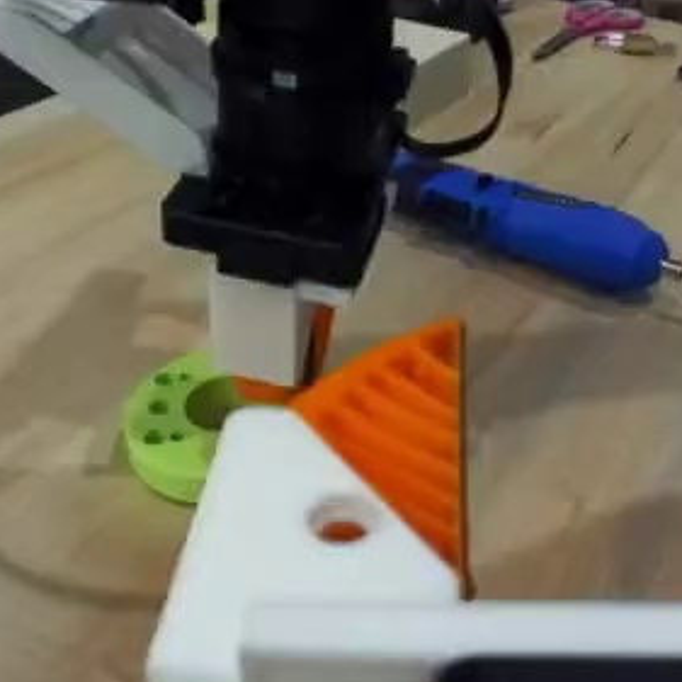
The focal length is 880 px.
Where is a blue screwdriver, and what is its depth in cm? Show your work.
Location: (532, 226)
Opposite edges: (524, 263), (547, 192)
Span in pixels = √((547 − 524)² + (263 − 192)²) = 75 px
True span ≈ 4.4 cm
Distance from the camera = focal length × true span ÷ span in pixels = 880 × 4.4 ÷ 75 = 51.6 cm
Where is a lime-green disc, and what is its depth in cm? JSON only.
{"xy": [178, 428], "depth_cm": 37.5}
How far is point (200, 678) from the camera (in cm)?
11.0
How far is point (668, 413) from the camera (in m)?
0.430
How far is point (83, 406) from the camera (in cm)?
41.2
